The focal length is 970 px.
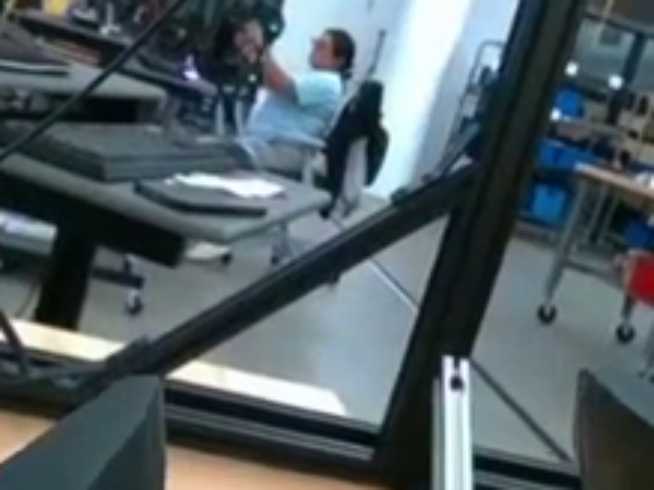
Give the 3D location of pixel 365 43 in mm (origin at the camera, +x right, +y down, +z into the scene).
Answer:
(185, -997, 4794)

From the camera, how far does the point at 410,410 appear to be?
0.682 metres

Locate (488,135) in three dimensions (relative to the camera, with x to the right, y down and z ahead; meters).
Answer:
(0.107, -0.073, 0.652)

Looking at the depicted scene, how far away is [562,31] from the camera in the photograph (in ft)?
2.085

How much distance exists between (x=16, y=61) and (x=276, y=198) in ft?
1.234

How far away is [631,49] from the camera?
5080 millimetres

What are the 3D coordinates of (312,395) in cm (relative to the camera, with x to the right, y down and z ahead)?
(-1.4, 12.5, 80.6)

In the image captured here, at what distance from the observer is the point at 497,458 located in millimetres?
758

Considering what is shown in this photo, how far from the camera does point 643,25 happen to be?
5.056 metres

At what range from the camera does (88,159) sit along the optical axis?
110.0cm

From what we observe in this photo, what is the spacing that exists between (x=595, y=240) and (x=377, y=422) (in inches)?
182.34

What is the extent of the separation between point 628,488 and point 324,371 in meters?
2.949

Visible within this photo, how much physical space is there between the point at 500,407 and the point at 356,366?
2.342ft

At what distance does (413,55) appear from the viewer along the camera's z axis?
483.2cm

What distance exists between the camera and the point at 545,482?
0.746 metres

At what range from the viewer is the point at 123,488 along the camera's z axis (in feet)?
0.278

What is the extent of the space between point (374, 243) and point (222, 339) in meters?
0.120
